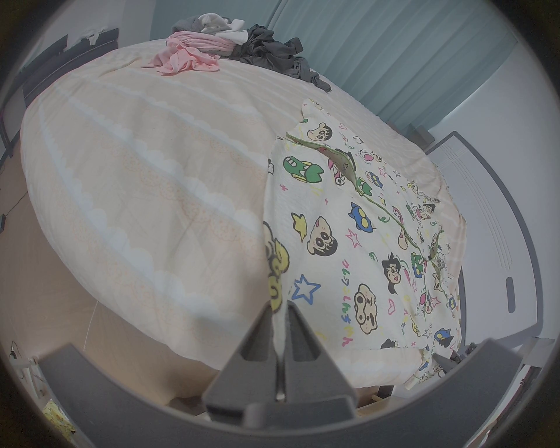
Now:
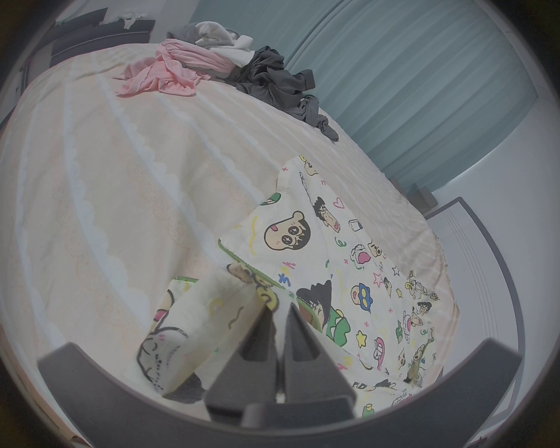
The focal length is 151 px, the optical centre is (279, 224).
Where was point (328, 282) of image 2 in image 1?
[349, 153]
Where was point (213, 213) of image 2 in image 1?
[277, 124]
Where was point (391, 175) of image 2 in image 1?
[386, 118]
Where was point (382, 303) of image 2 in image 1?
[390, 187]
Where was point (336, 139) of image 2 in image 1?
[329, 89]
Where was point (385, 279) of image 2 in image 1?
[389, 177]
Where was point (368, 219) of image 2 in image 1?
[368, 141]
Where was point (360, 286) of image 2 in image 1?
[371, 173]
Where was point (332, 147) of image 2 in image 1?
[327, 96]
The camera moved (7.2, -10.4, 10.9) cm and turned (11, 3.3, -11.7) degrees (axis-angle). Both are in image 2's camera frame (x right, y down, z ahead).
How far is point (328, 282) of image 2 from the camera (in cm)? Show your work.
In image 1: (349, 153)
Lens distortion: too large to triangulate
Depth by eye ≈ 13.6 cm
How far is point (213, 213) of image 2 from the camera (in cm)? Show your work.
In image 1: (277, 124)
Lens distortion: too large to triangulate
Depth by eye ≈ 13.1 cm
